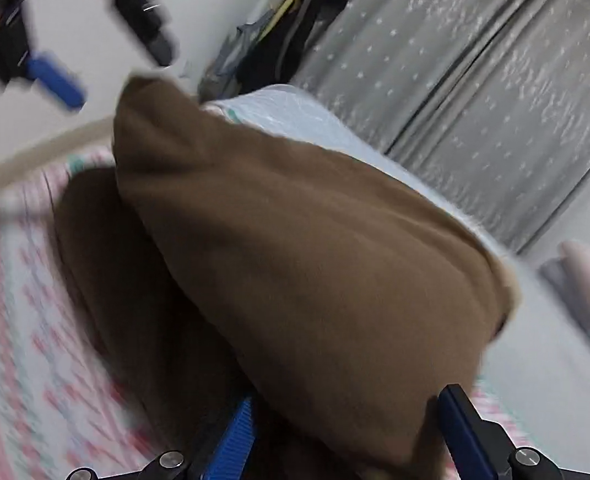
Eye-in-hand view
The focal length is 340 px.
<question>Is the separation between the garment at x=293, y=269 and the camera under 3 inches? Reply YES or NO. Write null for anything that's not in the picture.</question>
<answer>NO.</answer>
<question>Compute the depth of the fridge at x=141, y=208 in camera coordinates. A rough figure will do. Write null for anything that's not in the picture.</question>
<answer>null</answer>
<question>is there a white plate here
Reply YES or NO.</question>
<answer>NO.</answer>
